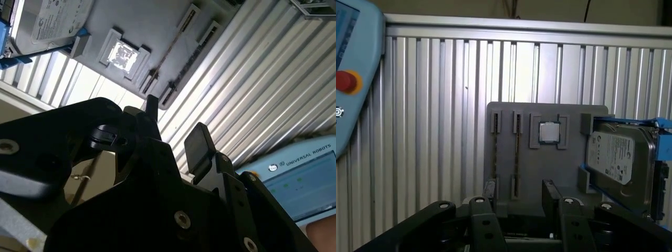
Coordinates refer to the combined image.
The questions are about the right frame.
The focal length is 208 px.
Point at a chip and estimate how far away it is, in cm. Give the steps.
Location: (548, 131)
Edge pixels: (549, 122), (549, 143)
Size in pixels = 143 - 122 = 21 px
Real size ~ 3.5 cm
Depth = focal length * real size / size in pixels = 208 * 3.5 / 21 = 34.7 cm
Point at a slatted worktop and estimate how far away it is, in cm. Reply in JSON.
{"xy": [430, 131], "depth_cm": 35.6}
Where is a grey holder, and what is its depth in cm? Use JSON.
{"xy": [569, 175], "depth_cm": 35.8}
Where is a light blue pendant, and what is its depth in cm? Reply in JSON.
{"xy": [355, 68], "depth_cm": 31.3}
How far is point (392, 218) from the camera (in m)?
0.367
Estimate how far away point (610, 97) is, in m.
0.356
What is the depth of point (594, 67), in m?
0.352
